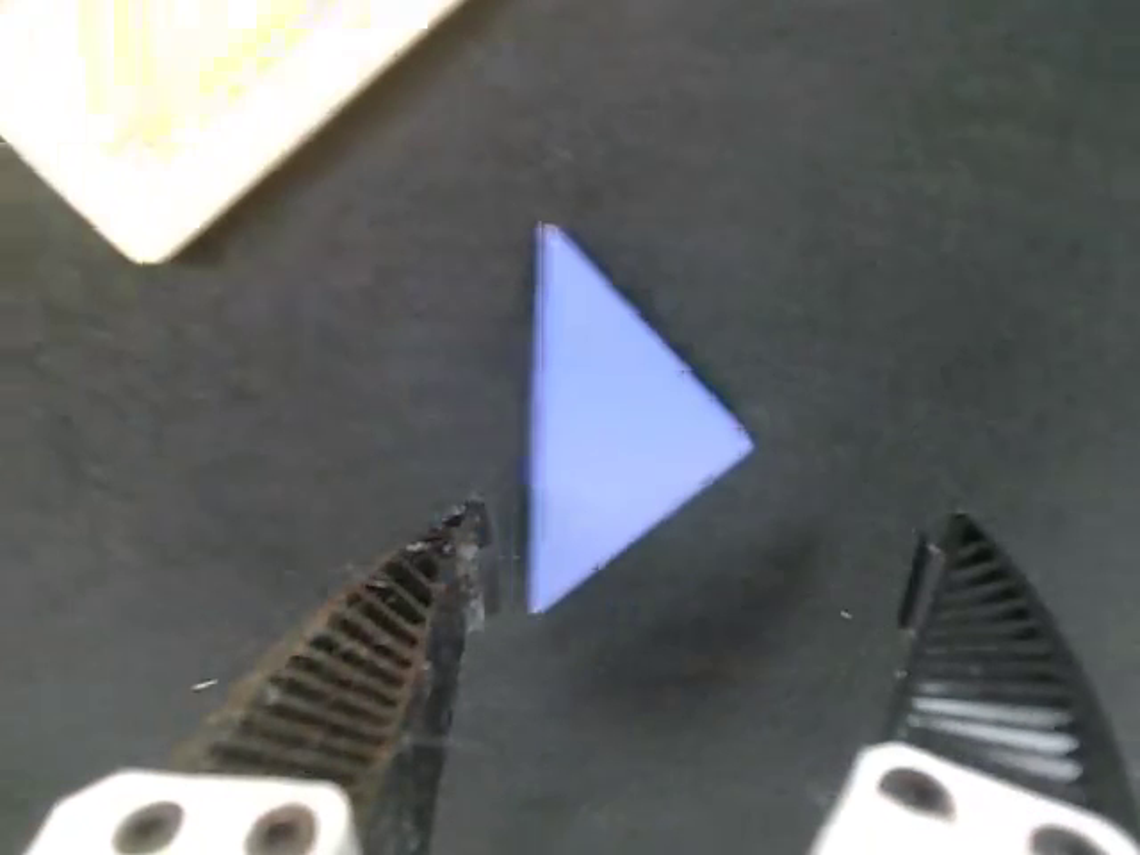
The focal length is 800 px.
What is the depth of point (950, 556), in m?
0.11
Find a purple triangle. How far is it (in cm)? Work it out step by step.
Location: (613, 430)
Edge pixels: (527, 418), (741, 425)
Span in pixels = √((741 − 527)² + (425 − 418)²) = 214 px
Real span ≈ 3.7 cm
Distance from the camera = focal length × real span / span in pixels = 800 × 3.7 / 214 = 13.8 cm
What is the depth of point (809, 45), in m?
0.11
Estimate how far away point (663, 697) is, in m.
0.16
